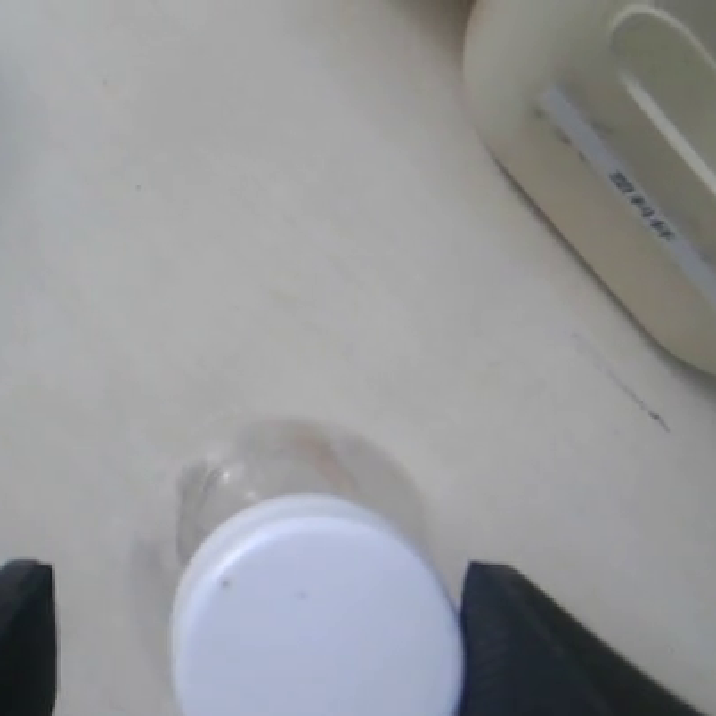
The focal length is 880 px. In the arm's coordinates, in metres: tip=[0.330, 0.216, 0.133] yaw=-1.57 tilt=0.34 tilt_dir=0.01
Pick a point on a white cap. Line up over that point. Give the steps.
White cap: at (317, 674)
Going straight down, the gripper lands at: (262, 623)
Error right in the image ≈ 0.007 m
Error up in the image ≈ -0.005 m
Image right, in the arm's axes = (cos(yaw), sin(yaw)) = (cos(-1.57), sin(-1.57)) = (0.001, -1.000)
Image up, in the arm's axes = (-sin(yaw), cos(yaw)) = (1.000, 0.001)
Move = error right × image right + error up × image up = 0.007 × (0.001, -1.000) + (-0.005) × (1.000, 0.001) = (-0.005, -0.007) m
New position = tip + move = (0.330, 0.216) + (-0.005, -0.007) = (0.325, 0.209) m
Length of the move = √((-0.005)² + (-0.007)²) = 0.009 m
Lined up to begin with (within 0.02 m)? 0.009 < 0.02, so yes
